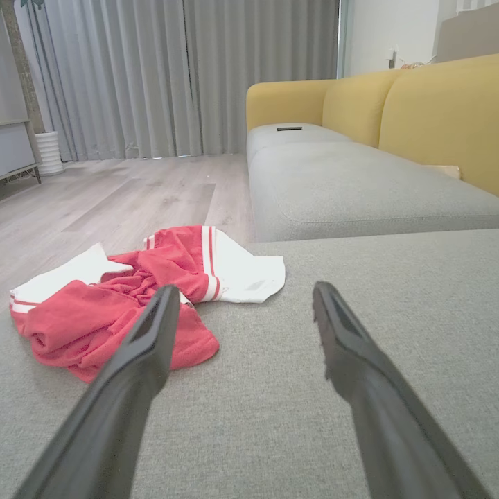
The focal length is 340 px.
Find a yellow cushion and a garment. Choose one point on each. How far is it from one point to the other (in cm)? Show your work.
Yellow cushion: pixel (356, 92), depth ≈ 193.2 cm
Garment: pixel (79, 305), depth ≈ 27.4 cm
Difference in the image plane ≈ 129.2 cm
Depth difference = 193.2 - 27.4 = 165.8 cm
Distance = √(difference in the image plane² + depth difference²) = √(129.2² + 165.8²) = 210.2 cm
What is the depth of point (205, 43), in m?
3.393
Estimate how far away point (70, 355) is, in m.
0.272
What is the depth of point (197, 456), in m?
0.217
